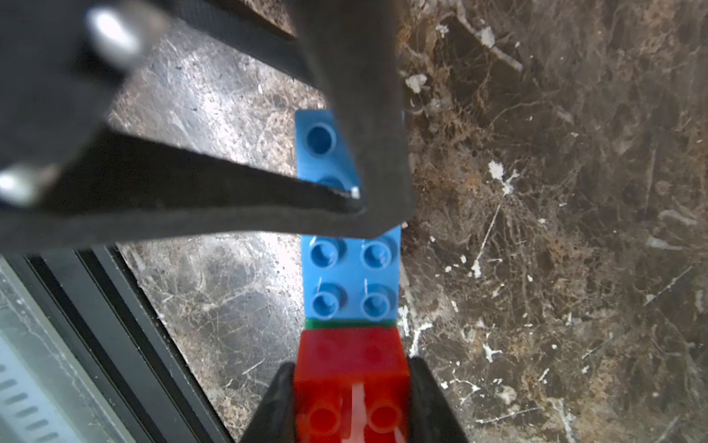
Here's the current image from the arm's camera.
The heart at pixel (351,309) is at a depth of 0.101 metres.
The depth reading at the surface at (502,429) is 0.225 metres.
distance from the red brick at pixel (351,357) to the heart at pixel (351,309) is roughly 0.014 metres
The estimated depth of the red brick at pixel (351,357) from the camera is 0.091 metres.
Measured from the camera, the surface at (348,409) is 0.088 metres away.
